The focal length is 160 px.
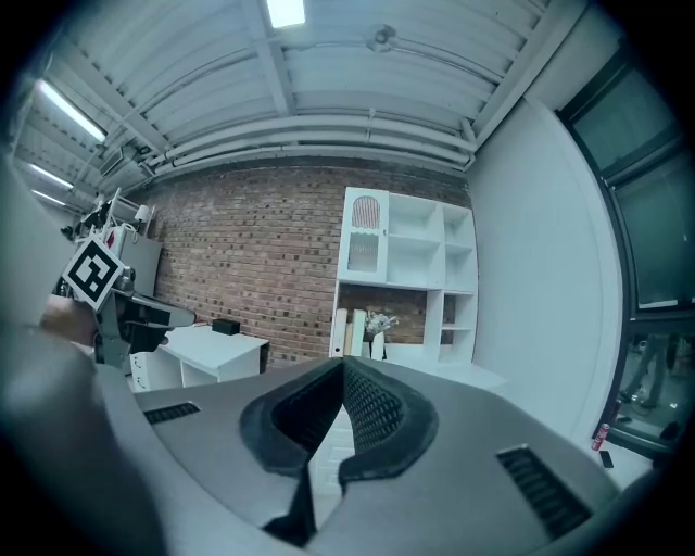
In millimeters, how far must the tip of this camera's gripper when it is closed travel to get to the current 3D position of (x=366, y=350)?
1053

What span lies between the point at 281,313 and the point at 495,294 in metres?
1.714

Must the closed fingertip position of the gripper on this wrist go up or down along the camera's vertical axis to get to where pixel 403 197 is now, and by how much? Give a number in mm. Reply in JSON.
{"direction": "up", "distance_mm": 607}

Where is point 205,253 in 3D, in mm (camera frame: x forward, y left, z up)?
(1318, 1369, 207)

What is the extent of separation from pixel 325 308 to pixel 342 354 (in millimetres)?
428

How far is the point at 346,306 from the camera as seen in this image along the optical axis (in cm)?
126.7

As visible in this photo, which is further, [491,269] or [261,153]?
[261,153]

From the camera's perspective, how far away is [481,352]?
3.423ft

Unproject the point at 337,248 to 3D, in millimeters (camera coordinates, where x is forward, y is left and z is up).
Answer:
(1337, 71, 219)

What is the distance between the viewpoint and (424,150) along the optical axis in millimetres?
1199

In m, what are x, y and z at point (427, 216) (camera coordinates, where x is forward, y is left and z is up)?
(1.242, -0.676, 0.482)

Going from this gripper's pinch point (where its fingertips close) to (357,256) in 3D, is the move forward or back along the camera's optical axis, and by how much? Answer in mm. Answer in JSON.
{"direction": "forward", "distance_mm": 900}

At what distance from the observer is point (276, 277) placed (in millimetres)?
1295

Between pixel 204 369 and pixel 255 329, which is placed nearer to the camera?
pixel 204 369

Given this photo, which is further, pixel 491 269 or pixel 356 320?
pixel 491 269

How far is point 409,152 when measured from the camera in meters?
1.313

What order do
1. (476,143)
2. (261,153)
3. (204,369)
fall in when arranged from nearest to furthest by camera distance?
1. (204,369)
2. (476,143)
3. (261,153)

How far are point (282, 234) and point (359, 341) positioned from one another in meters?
1.062

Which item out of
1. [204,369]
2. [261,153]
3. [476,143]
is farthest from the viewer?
[261,153]

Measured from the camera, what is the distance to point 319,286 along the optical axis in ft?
4.233

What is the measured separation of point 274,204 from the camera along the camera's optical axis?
4.559ft

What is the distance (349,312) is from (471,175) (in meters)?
1.892

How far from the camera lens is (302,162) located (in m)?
1.467

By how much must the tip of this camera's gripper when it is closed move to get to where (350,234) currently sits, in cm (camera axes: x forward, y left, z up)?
(91.1, -3.5, 31.0)

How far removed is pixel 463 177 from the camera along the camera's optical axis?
1477 mm

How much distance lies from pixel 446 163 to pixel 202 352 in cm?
247.9

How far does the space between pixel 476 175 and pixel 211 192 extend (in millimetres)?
2845
